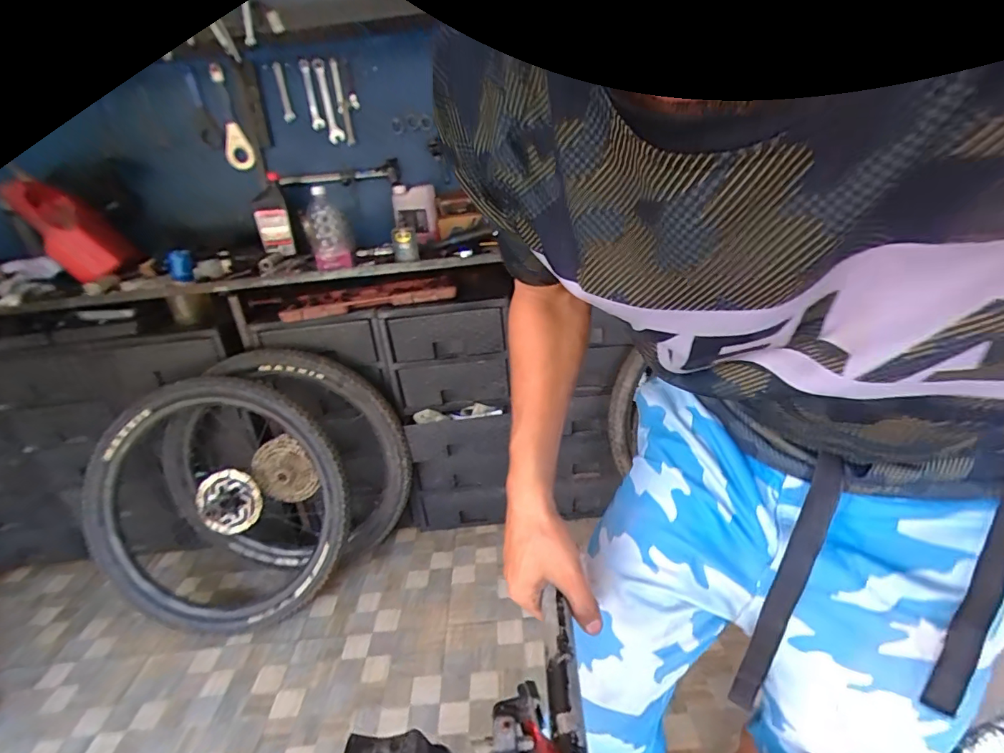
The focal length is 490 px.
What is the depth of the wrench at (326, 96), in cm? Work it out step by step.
Edge pixels: (315, 58), (339, 143)
Real span parallel to the image plane ≈ 26.1 cm
Apparent span = √((339 − 315)² + (143 − 58)²) = 88 px
Depth = focal length × real span ÷ apparent span = 490 × 26.1 ÷ 88 = 145.3 cm
